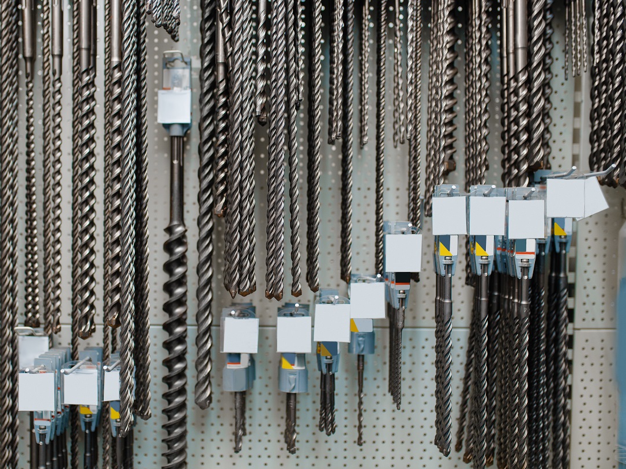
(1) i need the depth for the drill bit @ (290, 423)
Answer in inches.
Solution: around 34.3 inches
